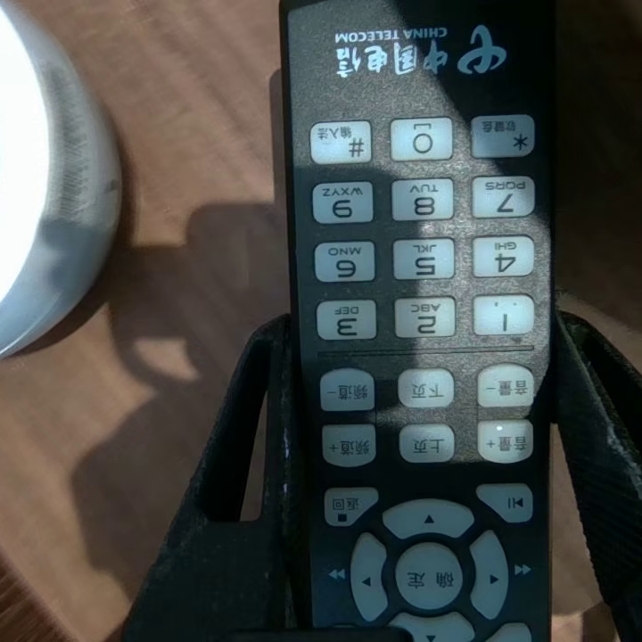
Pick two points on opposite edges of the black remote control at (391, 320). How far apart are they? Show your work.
Physical span ≈ 4.5 cm
Edges: (294, 321), (553, 320)
Span in the image = √((553 - 294)² + (321 - 320)²) = 259 px
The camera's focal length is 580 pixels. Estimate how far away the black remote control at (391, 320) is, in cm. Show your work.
Distance from the camera = focal length · physical span / span in the image = 580 · 4.5 / 259 = 10.1 cm
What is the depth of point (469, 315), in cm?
10.1
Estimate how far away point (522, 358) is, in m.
0.100
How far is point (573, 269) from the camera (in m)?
0.159
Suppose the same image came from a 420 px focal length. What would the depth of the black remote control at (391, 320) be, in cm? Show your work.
Distance from the camera = focal length · physical span / span in the image = 420 · 4.5 / 259 = 7.3 cm
